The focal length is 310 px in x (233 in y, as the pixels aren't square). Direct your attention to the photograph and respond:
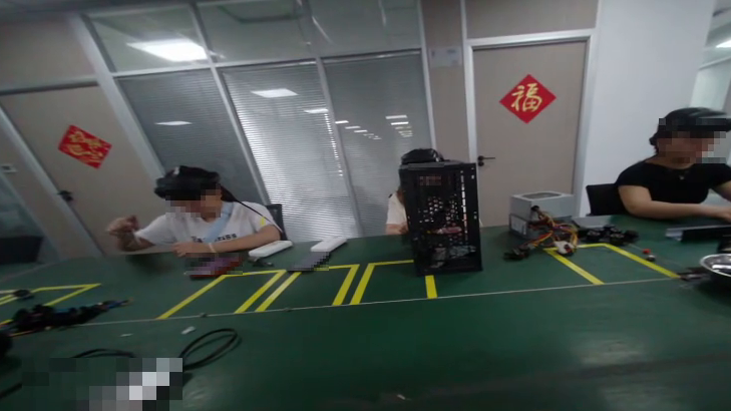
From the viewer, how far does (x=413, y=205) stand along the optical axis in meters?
0.716

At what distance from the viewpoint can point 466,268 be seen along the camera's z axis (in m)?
0.740

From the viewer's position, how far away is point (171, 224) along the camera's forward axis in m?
1.516

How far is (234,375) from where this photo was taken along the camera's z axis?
48.0 cm

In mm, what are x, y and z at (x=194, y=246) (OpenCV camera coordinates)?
(-630, 217, 1280)

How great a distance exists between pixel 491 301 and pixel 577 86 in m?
2.871

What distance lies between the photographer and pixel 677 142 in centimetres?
109.4

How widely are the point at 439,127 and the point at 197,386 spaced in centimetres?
270.1

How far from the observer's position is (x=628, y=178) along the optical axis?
1169 millimetres

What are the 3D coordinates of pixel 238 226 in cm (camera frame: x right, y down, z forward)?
(-56.1, 13.7, 152.4)

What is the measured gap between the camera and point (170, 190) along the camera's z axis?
4.581 ft

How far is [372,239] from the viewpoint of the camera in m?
1.250

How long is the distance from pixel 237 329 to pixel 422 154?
3.468ft

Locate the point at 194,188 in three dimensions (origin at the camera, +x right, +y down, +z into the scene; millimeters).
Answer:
(-670, -75, 1425)

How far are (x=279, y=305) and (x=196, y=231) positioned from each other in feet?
3.176

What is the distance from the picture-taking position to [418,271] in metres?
0.766
